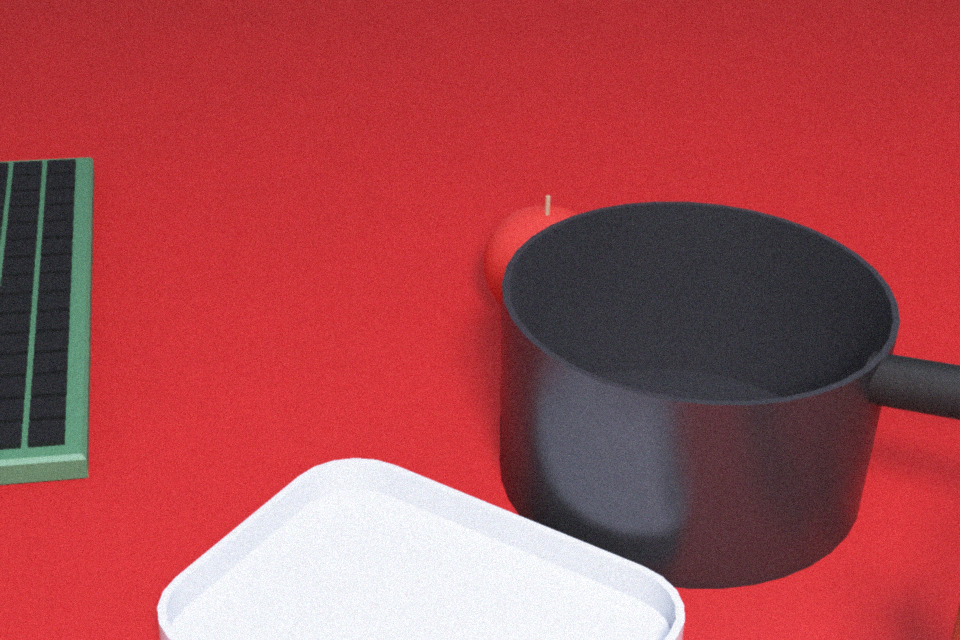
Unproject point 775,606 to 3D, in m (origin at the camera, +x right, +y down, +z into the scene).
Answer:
(0.122, 0.119, 0.715)

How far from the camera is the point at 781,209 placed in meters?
1.016

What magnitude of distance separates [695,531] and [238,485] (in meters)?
0.208

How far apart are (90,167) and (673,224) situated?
372 mm

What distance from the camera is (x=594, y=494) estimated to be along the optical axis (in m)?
0.712

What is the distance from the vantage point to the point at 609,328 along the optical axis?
33.07 inches

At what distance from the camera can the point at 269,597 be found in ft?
2.315

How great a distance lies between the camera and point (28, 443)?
2.520 ft

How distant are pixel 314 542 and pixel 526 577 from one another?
0.092 m

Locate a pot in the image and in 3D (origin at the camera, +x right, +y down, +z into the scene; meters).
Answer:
(702,340), at (0.109, 0.010, 0.848)

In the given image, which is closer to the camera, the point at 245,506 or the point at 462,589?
the point at 462,589

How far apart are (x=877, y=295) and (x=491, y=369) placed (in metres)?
0.200

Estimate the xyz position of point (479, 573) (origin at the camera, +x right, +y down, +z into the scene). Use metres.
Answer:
(0.000, 0.106, 0.723)

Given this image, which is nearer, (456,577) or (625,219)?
(456,577)

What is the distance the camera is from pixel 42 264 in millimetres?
901

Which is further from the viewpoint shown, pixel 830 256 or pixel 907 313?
pixel 907 313

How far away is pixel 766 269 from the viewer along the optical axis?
0.817 m

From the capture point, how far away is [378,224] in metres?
0.985
